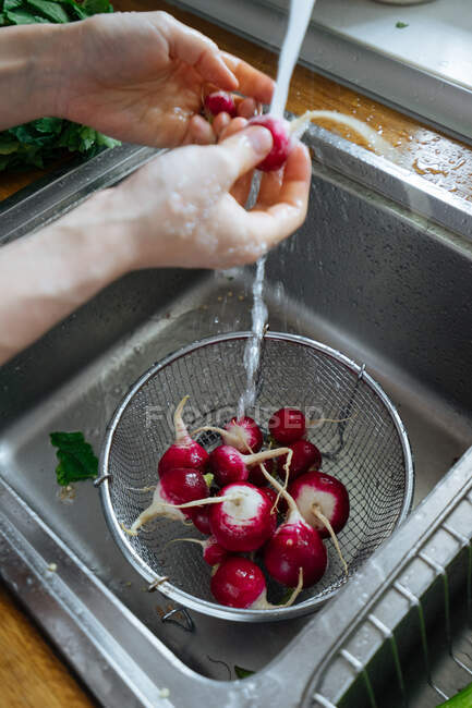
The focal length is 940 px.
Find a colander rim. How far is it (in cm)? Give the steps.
Location: (167, 584)
Opposite edges: (138, 571), (365, 370)
Apparent size = sqrt((365 - 138)^2 + (571 - 370)^2) = 303 px
True size ≈ 19.3 cm
Distance from the camera = focal length * true size / apparent size = 940 * 19.3 / 303 = 59.9 cm
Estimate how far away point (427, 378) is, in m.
0.774
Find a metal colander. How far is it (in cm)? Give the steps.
Location: (214, 404)
Opposite edges: (103, 480), (406, 432)
Apparent size = sqrt((406 - 103)^2 + (480 - 432)^2) = 307 px
True size ≈ 23.7 cm
Distance from the camera = focal length * true size / apparent size = 940 * 23.7 / 307 = 72.6 cm
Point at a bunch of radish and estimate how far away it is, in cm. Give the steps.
Location: (252, 505)
Opposite edges: (176, 431), (346, 571)
Apparent size = sqrt((346 - 176)^2 + (571 - 431)^2) = 220 px
True size ≈ 15.3 cm
Distance from the camera = focal length * true size / apparent size = 940 * 15.3 / 220 = 65.4 cm
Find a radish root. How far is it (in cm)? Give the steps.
Location: (331, 535)
Opposite edges: (315, 504), (348, 575)
Apparent size = sqrt((348 - 315)^2 + (575 - 504)^2) = 78 px
True size ≈ 5.4 cm
Distance from the camera = focal length * true size / apparent size = 940 * 5.4 / 78 = 65.1 cm
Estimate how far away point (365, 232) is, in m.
0.753
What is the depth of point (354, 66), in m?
0.817
